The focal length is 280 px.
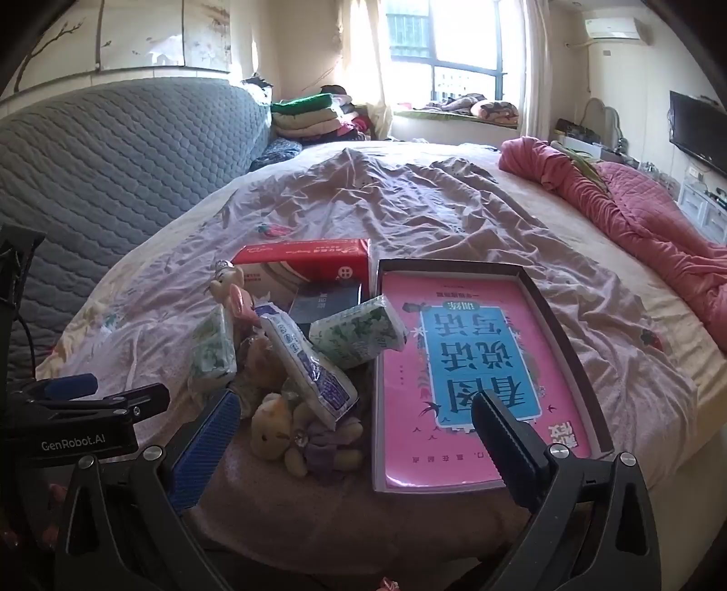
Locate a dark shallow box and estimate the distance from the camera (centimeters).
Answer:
(558,341), 27.6 centimeters

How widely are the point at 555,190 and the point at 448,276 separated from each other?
85.6 centimetres

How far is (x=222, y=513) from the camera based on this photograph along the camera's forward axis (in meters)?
0.18

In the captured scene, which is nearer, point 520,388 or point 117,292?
point 520,388

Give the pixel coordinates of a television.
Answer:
(694, 127)

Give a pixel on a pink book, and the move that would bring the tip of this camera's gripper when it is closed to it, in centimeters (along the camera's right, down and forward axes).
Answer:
(460,377), offset (10.4, 3.1, 14.2)

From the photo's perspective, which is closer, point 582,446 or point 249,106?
point 582,446

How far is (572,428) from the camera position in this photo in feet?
0.67

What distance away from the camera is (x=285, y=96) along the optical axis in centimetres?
213.9

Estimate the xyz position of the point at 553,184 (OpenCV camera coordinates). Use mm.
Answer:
(743, -484, 798)

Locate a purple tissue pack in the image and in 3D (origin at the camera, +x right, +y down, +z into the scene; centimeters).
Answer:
(309,369), at (-3.7, 4.4, 20.6)

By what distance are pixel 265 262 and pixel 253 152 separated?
4.410 feet

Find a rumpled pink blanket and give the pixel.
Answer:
[636,223]

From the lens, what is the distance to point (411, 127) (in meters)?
2.45

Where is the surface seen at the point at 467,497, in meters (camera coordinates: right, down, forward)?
(0.092, 0.157, 0.185)

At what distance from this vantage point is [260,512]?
0.601 ft

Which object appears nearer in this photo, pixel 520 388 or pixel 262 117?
pixel 520 388

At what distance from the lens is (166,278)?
427 mm

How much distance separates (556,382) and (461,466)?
15.5 cm

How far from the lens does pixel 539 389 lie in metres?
0.25

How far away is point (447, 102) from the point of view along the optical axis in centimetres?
257.0

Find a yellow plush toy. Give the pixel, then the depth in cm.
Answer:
[273, 427], 20.6 cm

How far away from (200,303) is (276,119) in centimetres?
178.7
